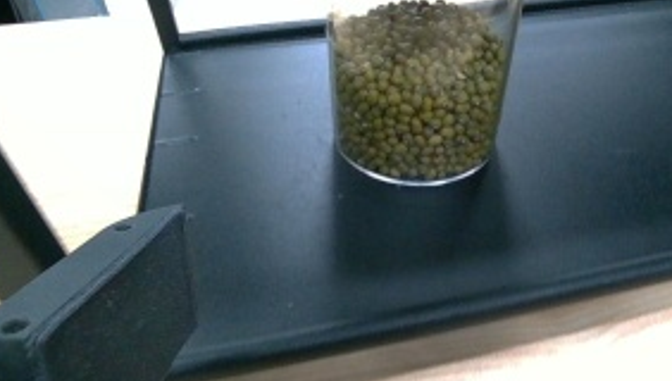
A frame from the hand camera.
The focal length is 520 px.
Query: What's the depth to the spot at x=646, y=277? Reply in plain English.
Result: I'd say 146 mm.
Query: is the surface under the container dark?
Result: yes, it's dark
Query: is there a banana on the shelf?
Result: no, there's no banana in view.
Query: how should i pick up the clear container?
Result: grip it gently but firmly around the sides and keep it upright so nothing spills.
